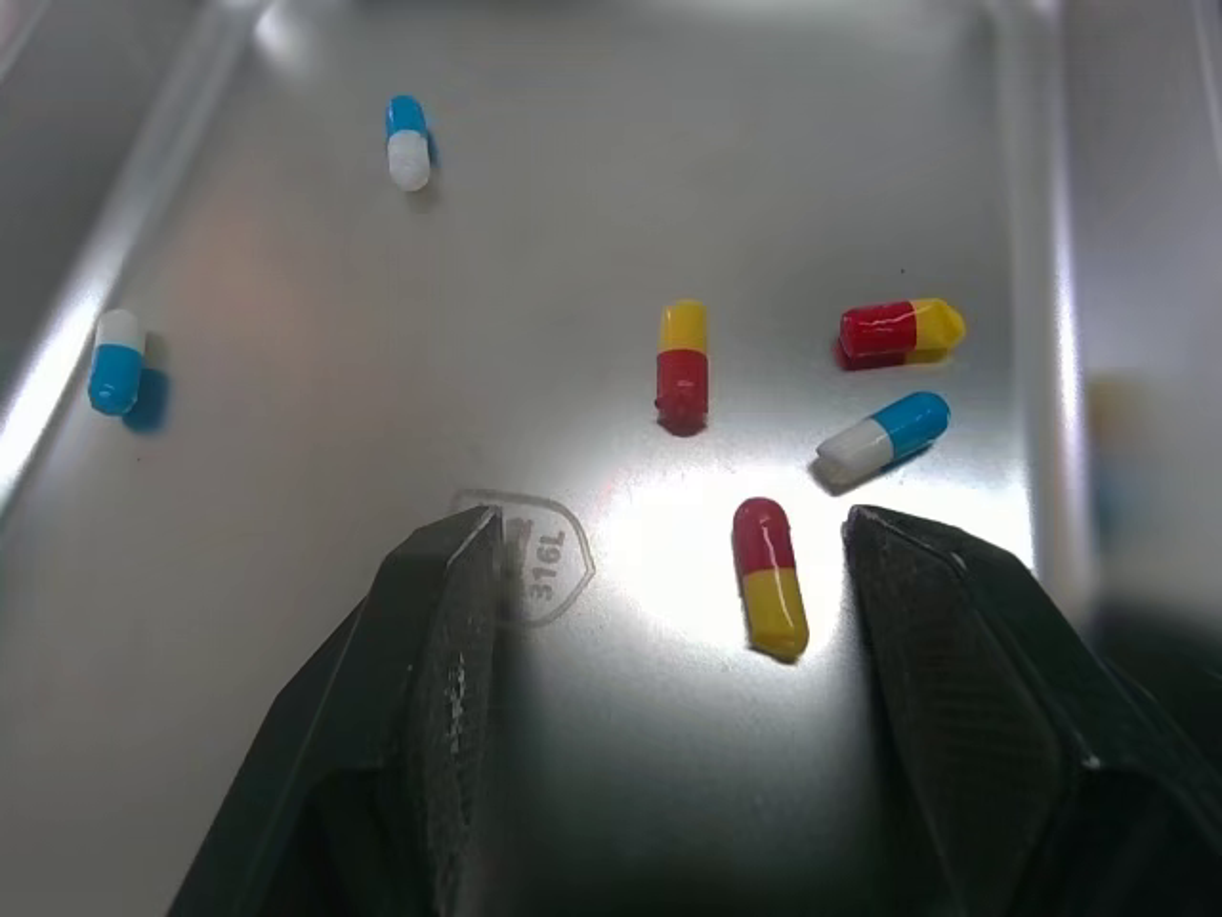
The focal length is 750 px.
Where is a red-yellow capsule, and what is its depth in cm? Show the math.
Location: (766, 564)
Edges: (754, 498), (783, 660)
Size in pixels = √((783 − 754)² + (660 − 498)²) = 165 px
Physical size ≈ 2.2 cm
Distance = focal length × physical size / size in pixels = 750 × 2.2 / 165 = 10.0 cm
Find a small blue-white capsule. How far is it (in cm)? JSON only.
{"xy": [117, 339], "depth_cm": 12.5}
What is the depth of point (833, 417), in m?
0.113
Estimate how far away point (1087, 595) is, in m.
0.093
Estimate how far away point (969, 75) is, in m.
0.135
